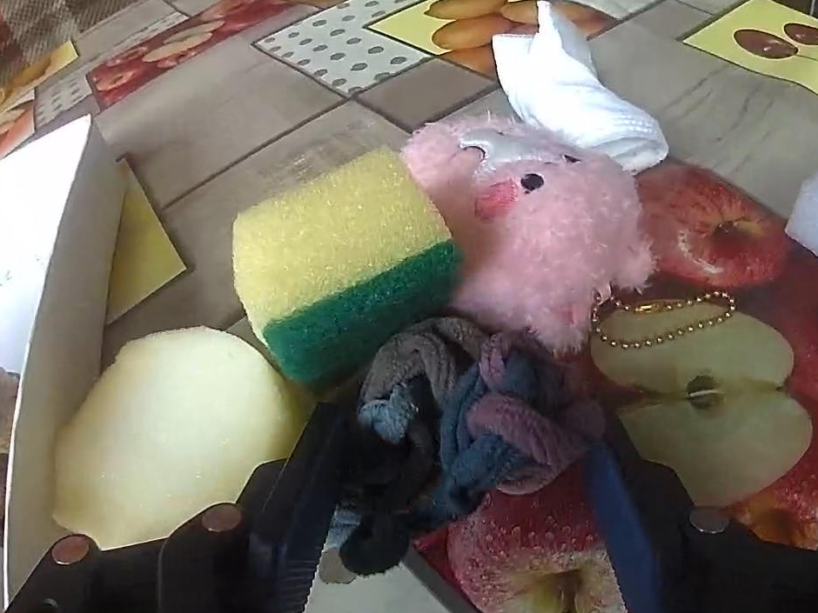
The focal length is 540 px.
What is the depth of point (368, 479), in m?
0.094
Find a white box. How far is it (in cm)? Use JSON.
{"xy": [51, 279], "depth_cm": 12.7}
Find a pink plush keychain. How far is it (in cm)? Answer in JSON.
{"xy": [547, 227], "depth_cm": 12.0}
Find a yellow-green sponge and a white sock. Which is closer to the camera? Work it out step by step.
Yellow-green sponge: at (347, 262), depth ≈ 9.7 cm
White sock: at (573, 88), depth ≈ 17.3 cm
Compare the depths: 9.7 < 17.3
Closer: yellow-green sponge
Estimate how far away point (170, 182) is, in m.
0.217
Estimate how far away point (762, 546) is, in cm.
6.6
